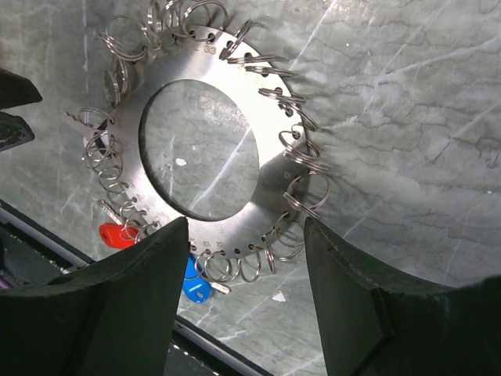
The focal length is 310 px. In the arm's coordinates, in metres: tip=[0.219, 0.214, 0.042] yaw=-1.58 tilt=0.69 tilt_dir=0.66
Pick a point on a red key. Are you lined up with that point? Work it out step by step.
Red key: pixel (113, 234)
Spot straight below the gripper: (272, 202)
Error right in the picture ~ -0.137 m
Error up in the picture ~ -0.052 m
Picture right, in the arm's axes = (cos(yaw), sin(yaw)) = (cos(-1.58), sin(-1.58)) = (-0.009, -1.000)
Picture up, in the arm's axes = (-sin(yaw), cos(yaw)) = (1.000, -0.009)
Move = error right * picture right + error up * picture up = -0.137 * (-0.009, -1.000) + (-0.052) * (1.000, -0.009) = (-0.051, 0.137) m
Target = tip + move = (0.219, 0.214) + (-0.051, 0.137) = (0.168, 0.351) m
Length of the move = sqrt((-0.051)**2 + 0.137**2) = 0.146 m
Lined up (within 0.02 m)? 0.146 >= 0.02, so no
